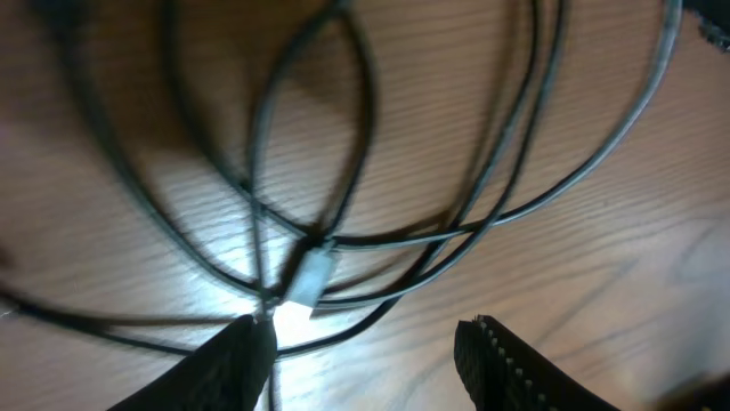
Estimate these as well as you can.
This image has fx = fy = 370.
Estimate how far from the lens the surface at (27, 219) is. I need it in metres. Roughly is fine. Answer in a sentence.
In this image, the depth of the surface at (27, 219) is roughly 0.12 m.
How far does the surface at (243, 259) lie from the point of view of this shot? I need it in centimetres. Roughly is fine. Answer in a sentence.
The surface at (243, 259) lies at roughly 15 cm from the camera.
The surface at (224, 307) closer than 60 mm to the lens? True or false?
False
